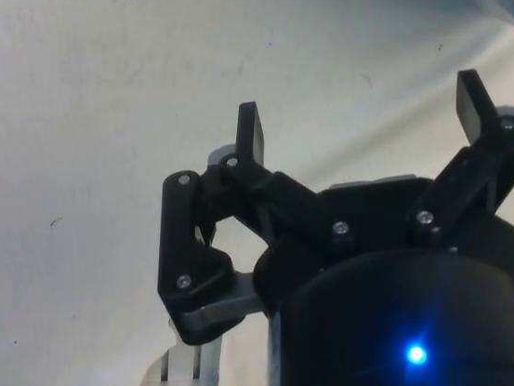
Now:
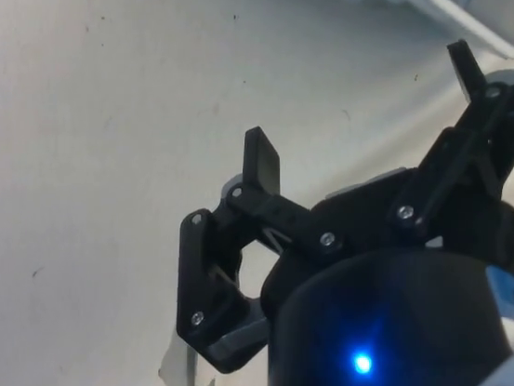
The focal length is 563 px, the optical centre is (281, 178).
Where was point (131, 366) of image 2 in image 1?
[141, 317]
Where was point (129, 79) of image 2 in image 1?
[156, 35]
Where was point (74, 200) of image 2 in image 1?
[95, 154]
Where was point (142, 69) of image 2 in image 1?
[169, 26]
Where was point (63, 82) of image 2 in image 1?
[90, 35]
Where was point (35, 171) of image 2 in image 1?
[57, 123]
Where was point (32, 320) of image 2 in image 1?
[46, 269]
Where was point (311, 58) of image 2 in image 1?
[338, 23]
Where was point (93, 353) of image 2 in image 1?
[105, 303]
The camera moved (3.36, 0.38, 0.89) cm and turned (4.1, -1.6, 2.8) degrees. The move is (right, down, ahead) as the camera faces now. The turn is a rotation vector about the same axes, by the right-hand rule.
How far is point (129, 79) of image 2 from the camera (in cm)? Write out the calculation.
In image 1: (156, 35)
Lens distortion: small
With the camera's turn undone = (156, 35) rotated by (-4.1, 1.6, -2.8) degrees = (168, 84)
Disparity in x = 168 - 129 = 39 px
Pixels from centre = 168 - 281 = -113 px
Depth = (focal length * move right - pixels from centre * move ahead) / disparity = (563 * 3.36 - (-113) * 0.89) / 39 = (1891.68 - (-100.57)) / 39 = 1992.25 / 39 = 51.1 cm
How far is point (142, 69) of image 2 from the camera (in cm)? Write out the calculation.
In image 1: (169, 26)
Lens distortion: small
With the camera's turn undone = (169, 26) rotated by (-4.1, 1.6, -2.8) degrees = (181, 74)
Disparity in x = 181 - 142 = 39 px
Pixels from centre = 181 - 281 = -100 px
Depth = (focal length * move right - pixels from centre * move ahead) / disparity = (563 * 3.36 - (-100) * 0.89) / 39 = (1891.68 - (-89)) / 39 = 1980.68 / 39 = 50.8 cm
